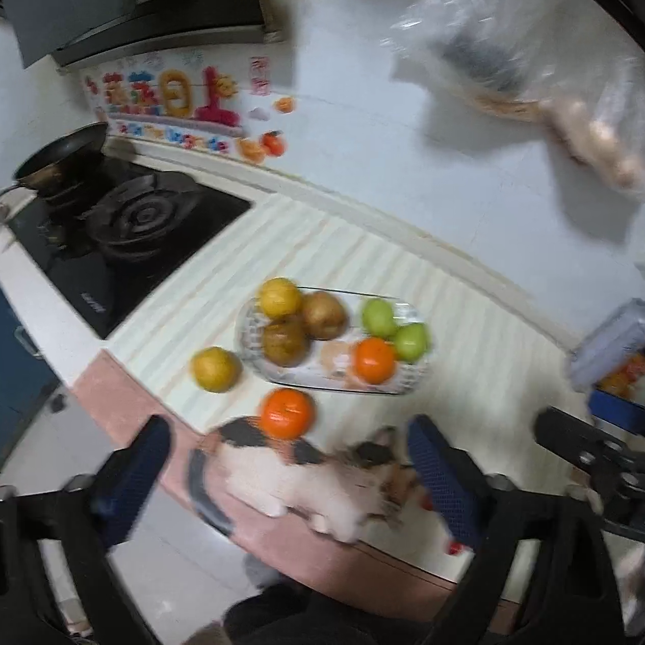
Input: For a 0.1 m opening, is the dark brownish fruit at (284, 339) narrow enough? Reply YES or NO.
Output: YES.
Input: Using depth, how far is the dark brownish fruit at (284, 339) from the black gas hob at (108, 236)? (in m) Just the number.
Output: 0.427
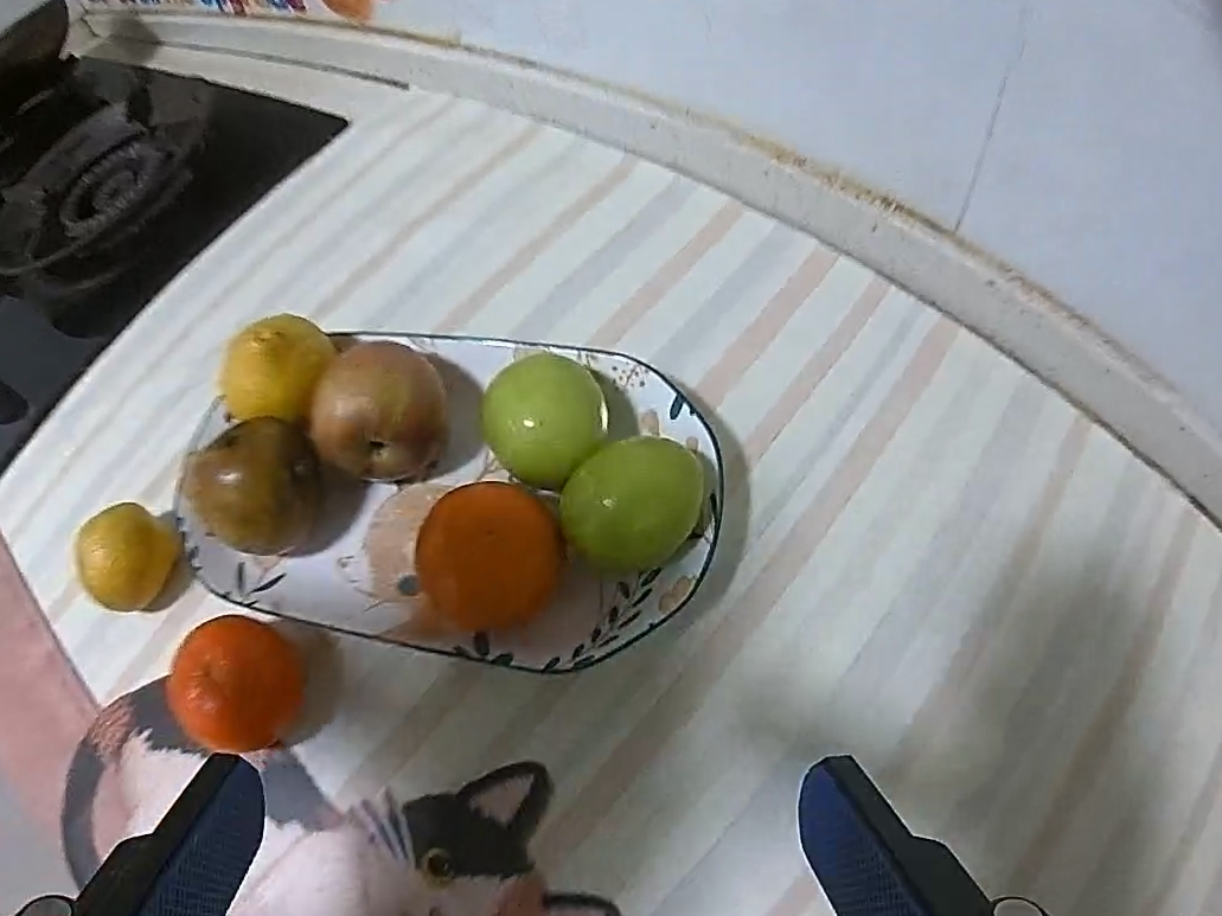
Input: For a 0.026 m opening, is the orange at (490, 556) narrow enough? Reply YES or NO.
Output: NO.
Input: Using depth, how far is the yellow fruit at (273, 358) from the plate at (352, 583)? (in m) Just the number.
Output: 0.115
